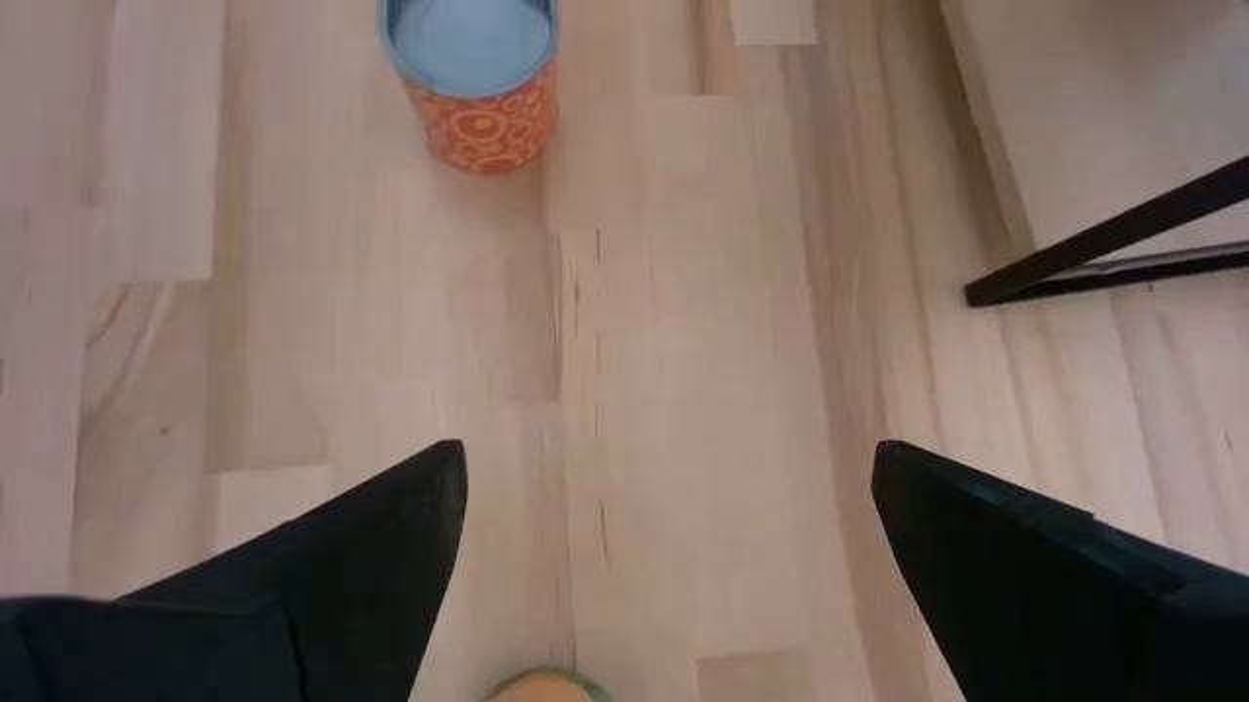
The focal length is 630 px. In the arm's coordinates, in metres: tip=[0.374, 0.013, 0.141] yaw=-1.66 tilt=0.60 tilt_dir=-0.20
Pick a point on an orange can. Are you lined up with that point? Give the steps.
Orange can: at (471, 47)
Going straight down, the gripper lands at: (617, 488)
Gap right in the picture ≈ -0.059 m
Gap up in the picture ≈ 0.157 m
Picture right, in the arm's axes = (cos(yaw), sin(yaw)) = (cos(-1.66), sin(-1.66)) = (-0.089, -0.996)
Picture up, in the arm's axes = (-sin(yaw), cos(yaw)) = (0.996, -0.089)
Move = gap right * picture right + gap up * picture up = -0.059 * (-0.089, -0.996) + 0.157 * (0.996, -0.089) = (0.162, 0.045) m
New position = tip + move = (0.374, 0.013) + (0.162, 0.045) = (0.536, 0.058) m
Length of the move = sqrt(0.162^2 + 0.045^2) = 0.168 m
Lined up (within 0.02 m)? 0.168 >= 0.02, so no
